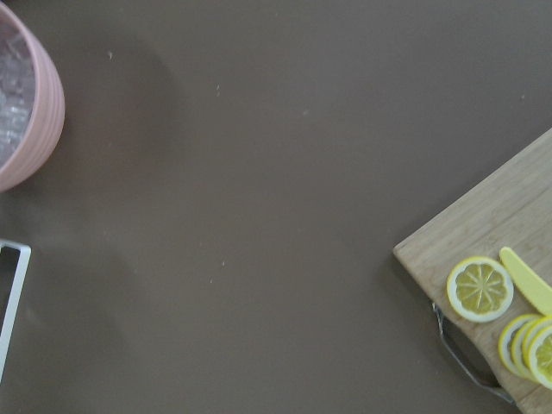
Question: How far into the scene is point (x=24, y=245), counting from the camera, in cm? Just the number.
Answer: 42.1

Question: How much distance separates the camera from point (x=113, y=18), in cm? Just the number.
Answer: 42.7

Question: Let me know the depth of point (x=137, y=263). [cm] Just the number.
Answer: 41.0

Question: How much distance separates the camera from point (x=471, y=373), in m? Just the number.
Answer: 0.375

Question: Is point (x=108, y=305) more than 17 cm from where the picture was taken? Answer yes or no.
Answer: Yes

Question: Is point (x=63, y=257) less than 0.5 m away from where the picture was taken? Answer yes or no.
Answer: Yes

